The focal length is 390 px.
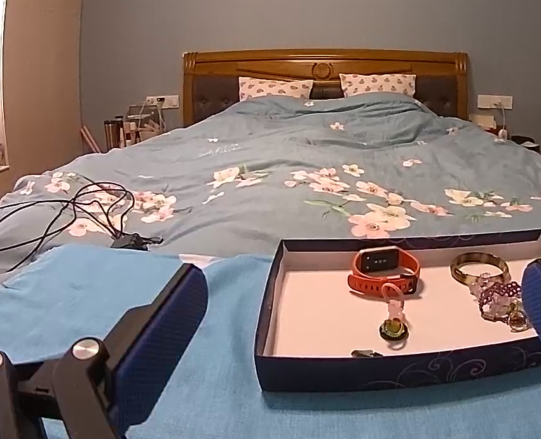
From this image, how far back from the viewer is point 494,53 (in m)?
2.04

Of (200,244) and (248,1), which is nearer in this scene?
(200,244)

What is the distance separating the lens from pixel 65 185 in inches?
39.63

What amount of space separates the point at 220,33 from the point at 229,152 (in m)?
1.51

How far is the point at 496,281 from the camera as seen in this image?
0.33 m

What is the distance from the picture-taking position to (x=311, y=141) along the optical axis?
137.8 cm

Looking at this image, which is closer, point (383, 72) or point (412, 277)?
point (412, 277)

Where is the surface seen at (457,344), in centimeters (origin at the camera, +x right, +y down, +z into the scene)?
(13.8, 10.2, 27.0)

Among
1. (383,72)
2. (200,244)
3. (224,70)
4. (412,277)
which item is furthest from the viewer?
(224,70)

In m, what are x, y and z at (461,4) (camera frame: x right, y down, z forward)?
(1.167, -1.352, 1.979)

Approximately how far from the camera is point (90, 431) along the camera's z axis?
53 millimetres

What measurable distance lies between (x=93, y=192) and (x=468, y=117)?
7.257 ft

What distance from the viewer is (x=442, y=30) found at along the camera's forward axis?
2.07m

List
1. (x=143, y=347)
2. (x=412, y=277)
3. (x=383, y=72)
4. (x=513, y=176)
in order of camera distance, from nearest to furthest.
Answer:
1. (x=143, y=347)
2. (x=412, y=277)
3. (x=513, y=176)
4. (x=383, y=72)

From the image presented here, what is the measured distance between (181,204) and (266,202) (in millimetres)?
296

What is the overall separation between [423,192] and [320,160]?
0.29m

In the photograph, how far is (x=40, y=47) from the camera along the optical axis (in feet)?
6.97

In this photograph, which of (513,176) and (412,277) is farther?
(513,176)

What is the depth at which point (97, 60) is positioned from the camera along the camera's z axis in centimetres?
255.1

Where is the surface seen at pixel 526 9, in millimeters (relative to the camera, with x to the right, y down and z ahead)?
(1634, -1357, 1888)

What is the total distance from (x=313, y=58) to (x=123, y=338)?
2.38 m

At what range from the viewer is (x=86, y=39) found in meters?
2.52

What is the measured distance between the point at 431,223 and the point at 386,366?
48.3 centimetres
